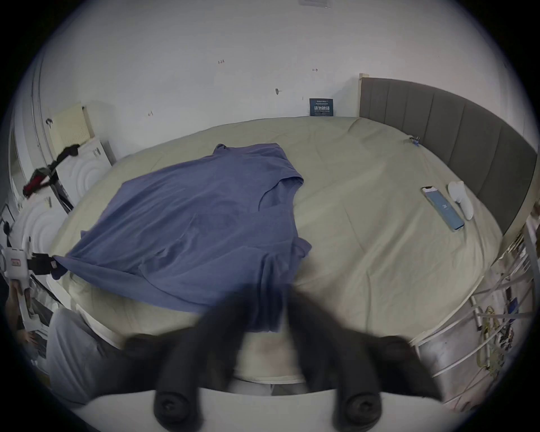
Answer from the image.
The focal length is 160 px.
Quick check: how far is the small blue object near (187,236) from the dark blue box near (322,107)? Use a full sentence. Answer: A straight line from the small blue object near (187,236) to the dark blue box near (322,107) would be 46.1 in long.
